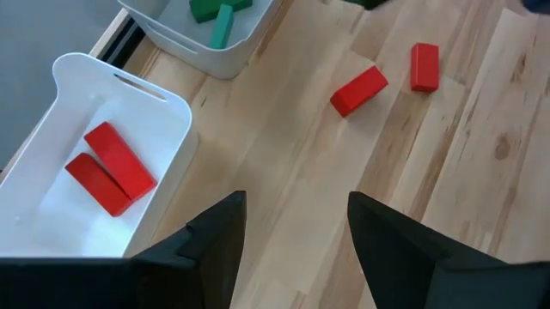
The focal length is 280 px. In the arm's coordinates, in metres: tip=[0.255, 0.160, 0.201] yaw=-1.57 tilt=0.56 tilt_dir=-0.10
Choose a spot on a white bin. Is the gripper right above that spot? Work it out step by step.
White bin: pixel (56, 223)
Where the gripper would land: (275, 212)
Gap right in the image ≈ -0.236 m
Gap up in the image ≈ -0.012 m
Image right, in the arm's axes = (cos(yaw), sin(yaw)) = (cos(-1.57), sin(-1.57)) = (0.001, -1.000)
Image up, in the arm's axes = (-sin(yaw), cos(yaw)) = (1.000, 0.001)
Move = gap right × image right + gap up × image up = -0.236 × (0.001, -1.000) + (-0.012) × (1.000, 0.001) = (-0.012, 0.236) m
New position = tip + move = (0.255, 0.160) + (-0.012, 0.236) = (0.243, 0.396) m
Length of the move = √((-0.012)² + 0.236²) = 0.236 m
Lined up (within 0.02 m)? 0.236 ≥ 0.02, so no
